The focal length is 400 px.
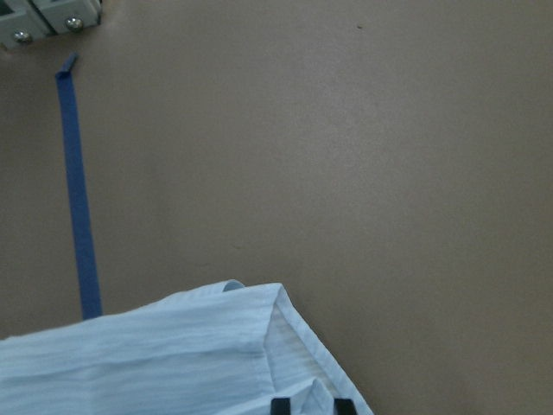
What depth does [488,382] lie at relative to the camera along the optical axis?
181 millimetres

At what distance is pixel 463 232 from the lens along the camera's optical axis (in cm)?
20.5

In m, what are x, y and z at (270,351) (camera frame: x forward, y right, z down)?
(0.187, -0.004, 0.068)

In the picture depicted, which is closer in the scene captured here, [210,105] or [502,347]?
[502,347]

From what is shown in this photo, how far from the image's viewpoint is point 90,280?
0.205m

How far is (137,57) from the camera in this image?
0.250 m

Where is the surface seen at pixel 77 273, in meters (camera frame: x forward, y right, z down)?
(0.207, -0.104, 0.035)

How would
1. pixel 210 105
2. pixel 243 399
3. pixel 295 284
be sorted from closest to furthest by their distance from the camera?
pixel 243 399 < pixel 295 284 < pixel 210 105

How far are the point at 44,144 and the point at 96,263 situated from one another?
81 millimetres

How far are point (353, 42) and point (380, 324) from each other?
0.168 meters

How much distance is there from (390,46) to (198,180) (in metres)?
0.143

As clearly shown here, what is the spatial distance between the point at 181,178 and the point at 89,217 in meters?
0.054

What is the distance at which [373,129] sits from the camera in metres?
0.227

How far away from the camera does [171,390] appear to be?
174 millimetres

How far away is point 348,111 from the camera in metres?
0.232

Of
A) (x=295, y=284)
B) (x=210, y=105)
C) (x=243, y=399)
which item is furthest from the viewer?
(x=210, y=105)

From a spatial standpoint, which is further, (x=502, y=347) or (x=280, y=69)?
(x=280, y=69)

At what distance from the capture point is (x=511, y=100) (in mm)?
229

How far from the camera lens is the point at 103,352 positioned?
0.562 ft

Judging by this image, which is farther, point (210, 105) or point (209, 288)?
point (210, 105)

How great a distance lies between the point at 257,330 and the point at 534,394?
0.128m

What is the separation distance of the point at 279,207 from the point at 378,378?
0.096m

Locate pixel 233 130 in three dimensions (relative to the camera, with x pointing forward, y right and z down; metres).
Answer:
(0.231, -0.025, -0.044)
